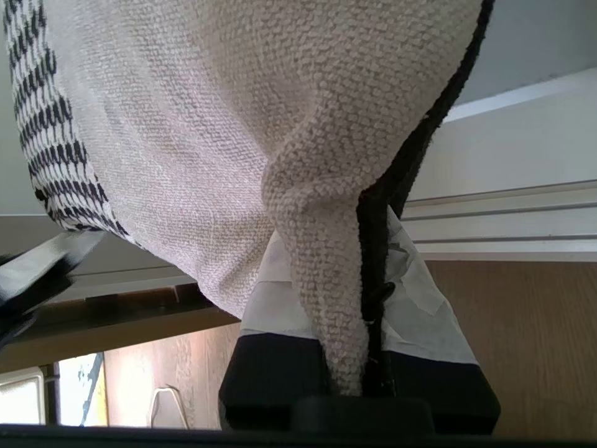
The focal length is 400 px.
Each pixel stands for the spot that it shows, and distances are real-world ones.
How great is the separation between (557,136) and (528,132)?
36mm

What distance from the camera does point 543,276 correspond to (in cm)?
61.2

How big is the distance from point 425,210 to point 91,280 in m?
0.537

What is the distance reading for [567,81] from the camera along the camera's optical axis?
520mm

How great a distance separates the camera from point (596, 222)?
50.3 cm

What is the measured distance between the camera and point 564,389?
0.596 meters

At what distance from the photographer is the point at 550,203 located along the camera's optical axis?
54.0 cm

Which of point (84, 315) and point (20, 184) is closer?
point (20, 184)

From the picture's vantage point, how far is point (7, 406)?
351.6 centimetres

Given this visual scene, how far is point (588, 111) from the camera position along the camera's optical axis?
0.504 metres

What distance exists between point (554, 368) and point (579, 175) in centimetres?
29.6

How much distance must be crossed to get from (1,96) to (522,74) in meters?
0.697

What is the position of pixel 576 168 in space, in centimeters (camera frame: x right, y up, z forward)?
(35.9, 7.1, 51.6)

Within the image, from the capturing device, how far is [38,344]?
0.647m

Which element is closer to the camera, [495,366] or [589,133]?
[589,133]

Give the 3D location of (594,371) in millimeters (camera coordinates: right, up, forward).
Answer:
(421, -210, 568)

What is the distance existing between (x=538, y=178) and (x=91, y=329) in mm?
749

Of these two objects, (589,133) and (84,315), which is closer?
(589,133)

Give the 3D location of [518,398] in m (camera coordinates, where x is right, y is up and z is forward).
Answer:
(0.354, -0.280, 0.642)

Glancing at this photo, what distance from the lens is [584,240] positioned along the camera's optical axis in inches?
20.18

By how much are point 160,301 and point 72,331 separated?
0.591 ft
